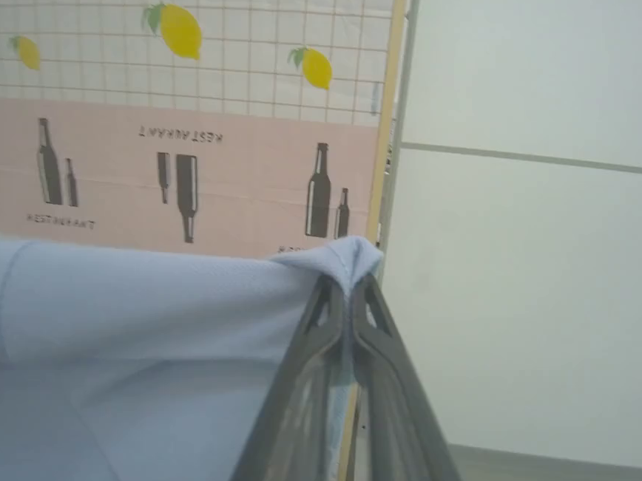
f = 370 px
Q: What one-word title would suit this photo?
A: Fabric
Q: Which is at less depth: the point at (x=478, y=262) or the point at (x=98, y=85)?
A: point at (x=98, y=85)
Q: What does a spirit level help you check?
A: It helps you check whether a surface is perfectly horizontal or vertical.
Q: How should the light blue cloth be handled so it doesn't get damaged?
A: Hold it gently but firmly and avoid yanking it, so it doesn't stretch or tear.
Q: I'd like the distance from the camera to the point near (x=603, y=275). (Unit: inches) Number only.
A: 32.7
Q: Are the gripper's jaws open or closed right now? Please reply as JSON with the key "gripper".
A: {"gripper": "closed"}
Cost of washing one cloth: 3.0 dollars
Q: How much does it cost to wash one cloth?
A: 3.0 dollars
